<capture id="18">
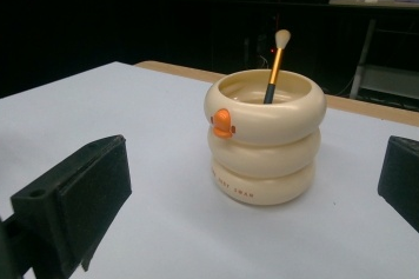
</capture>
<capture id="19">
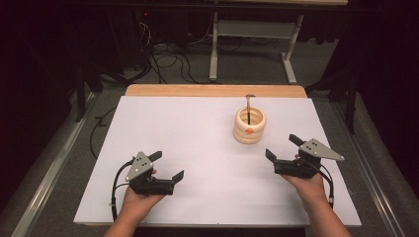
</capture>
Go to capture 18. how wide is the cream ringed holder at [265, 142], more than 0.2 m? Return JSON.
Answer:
{"answer": false}
